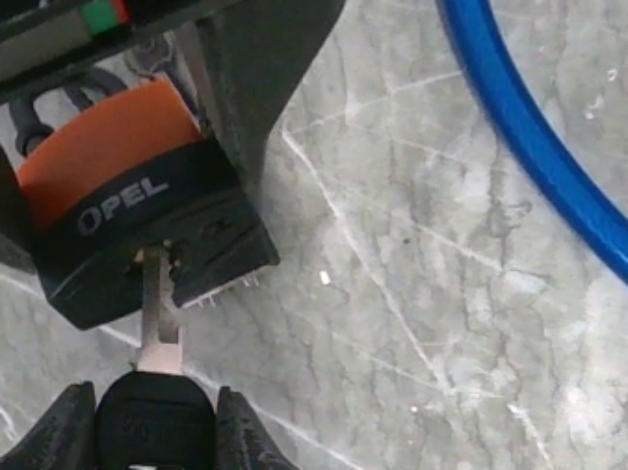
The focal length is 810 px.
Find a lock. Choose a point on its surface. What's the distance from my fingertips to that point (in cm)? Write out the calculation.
Where the fingertips would meet: at (163, 402), depth ≈ 14.9 cm
Lock: at (130, 182), depth ≈ 16.1 cm
Forward = object depth - fingertip depth = 16.1 - 14.9 = 1.2 cm
Right of the fingertips ≈ -0.7 cm
Down from the fingertips ≈ -4.2 cm
Total distance = sqrt(forward^2 + right^2 + down^2) = sqrt(1.2^2 + (-0.7)^2 + (-4.2)^2) = 4.4 cm
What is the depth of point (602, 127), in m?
0.217
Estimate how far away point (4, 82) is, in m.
0.103
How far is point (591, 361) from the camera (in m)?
0.225
